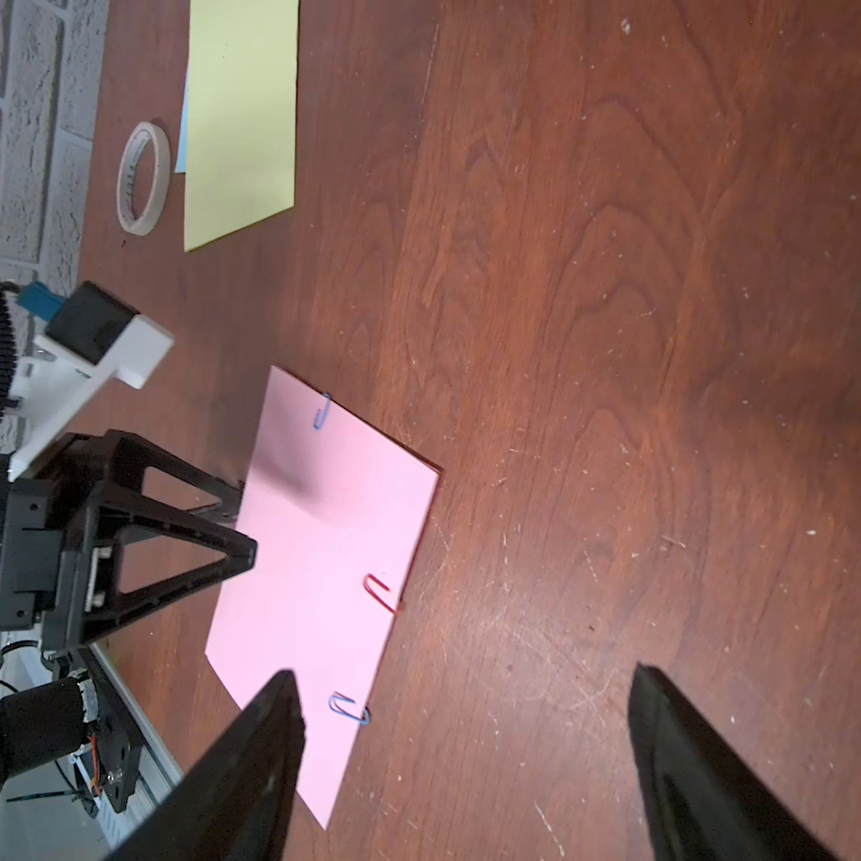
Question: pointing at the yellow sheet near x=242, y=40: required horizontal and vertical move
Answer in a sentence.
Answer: You'd go 165 mm left and 161 mm up.

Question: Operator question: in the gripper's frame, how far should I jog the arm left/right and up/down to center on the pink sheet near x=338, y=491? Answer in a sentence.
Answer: It's 76 mm left and 66 mm down in the gripper's frame.

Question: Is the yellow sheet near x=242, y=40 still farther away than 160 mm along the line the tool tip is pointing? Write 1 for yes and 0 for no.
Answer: 1

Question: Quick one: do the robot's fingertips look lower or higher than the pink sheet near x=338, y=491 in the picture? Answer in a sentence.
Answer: In the picture, the robot's fingertips appear lower than the pink sheet near x=338, y=491.

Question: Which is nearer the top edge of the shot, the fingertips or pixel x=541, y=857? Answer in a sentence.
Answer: The fingertips are nearer the top of the shot than pixel x=541, y=857.

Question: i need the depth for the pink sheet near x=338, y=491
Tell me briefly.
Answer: 272 mm.

